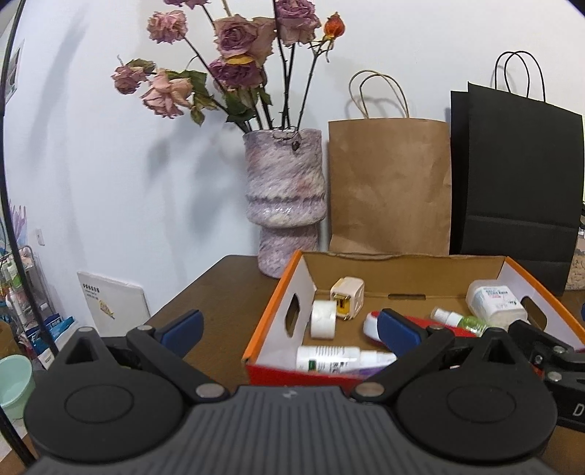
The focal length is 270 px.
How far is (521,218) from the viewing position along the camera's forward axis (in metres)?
0.31

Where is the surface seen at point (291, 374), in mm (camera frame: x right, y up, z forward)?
(1, -88, 169)

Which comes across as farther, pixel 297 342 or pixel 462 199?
pixel 462 199

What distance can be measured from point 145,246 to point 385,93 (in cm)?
69.0

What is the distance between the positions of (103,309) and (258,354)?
3.226 ft

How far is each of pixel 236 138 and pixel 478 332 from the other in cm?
52.2

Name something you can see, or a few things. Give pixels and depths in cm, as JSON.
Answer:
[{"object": "cardboard box", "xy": [278, 311], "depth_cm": 25.3}, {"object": "brown table", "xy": [219, 292], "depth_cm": 41.6}]

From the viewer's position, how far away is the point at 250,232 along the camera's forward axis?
57.3 centimetres

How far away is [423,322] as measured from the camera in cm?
26.7

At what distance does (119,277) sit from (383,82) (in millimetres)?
906

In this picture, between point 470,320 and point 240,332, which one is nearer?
point 470,320

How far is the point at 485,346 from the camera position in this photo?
0.237ft

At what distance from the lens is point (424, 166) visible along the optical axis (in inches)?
14.73

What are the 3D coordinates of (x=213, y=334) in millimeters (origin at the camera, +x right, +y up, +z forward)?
(-96, -113, 316)

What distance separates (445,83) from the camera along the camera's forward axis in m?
0.37

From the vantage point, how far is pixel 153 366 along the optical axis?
2.64 inches

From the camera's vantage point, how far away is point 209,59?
0.46 meters

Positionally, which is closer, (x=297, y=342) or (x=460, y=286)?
(x=297, y=342)
